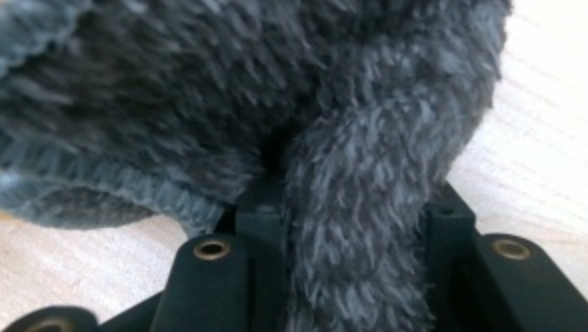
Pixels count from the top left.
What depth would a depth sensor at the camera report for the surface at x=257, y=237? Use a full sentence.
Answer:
The surface at x=257, y=237 lies at roughly 0.077 m from the camera.
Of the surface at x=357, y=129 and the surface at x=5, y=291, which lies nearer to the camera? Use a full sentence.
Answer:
Between the surface at x=357, y=129 and the surface at x=5, y=291, the lens is nearest to the surface at x=357, y=129.
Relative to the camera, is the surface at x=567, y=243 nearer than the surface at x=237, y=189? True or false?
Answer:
false
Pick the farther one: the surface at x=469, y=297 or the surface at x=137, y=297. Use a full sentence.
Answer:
In this photo, of the surface at x=469, y=297 and the surface at x=137, y=297, the more distant one is the surface at x=137, y=297.
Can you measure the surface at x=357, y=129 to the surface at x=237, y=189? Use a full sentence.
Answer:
The 3D distance between the surface at x=357, y=129 and the surface at x=237, y=189 comes to 0.026 m.
